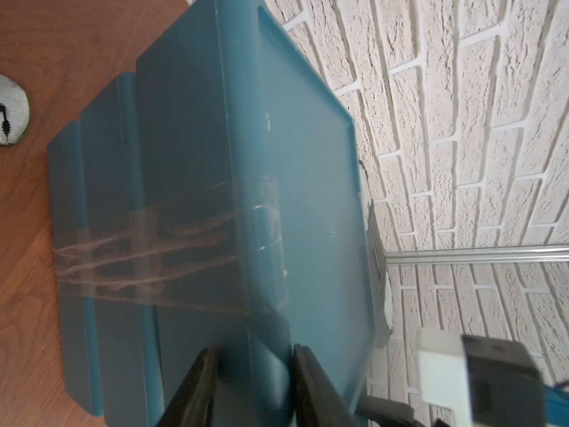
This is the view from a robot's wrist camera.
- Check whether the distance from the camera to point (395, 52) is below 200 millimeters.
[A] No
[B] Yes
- [A]
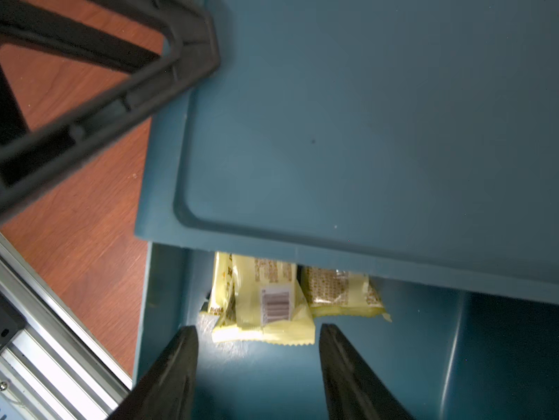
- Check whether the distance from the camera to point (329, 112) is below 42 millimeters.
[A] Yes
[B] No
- [B]
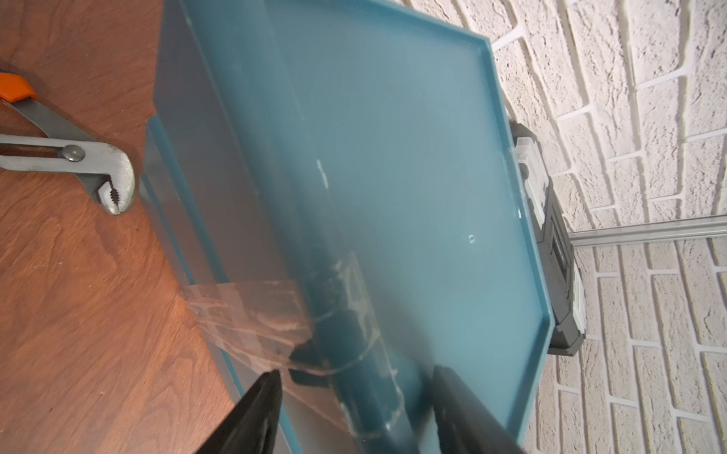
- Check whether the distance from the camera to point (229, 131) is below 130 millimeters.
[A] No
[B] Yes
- [B]
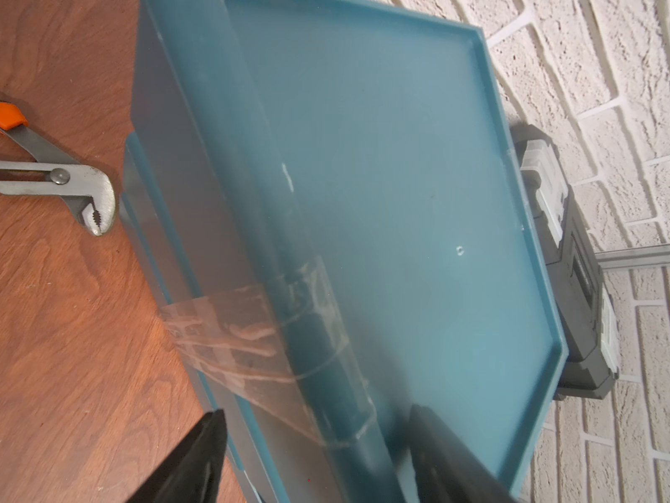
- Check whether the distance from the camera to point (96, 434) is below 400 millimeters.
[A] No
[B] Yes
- [B]
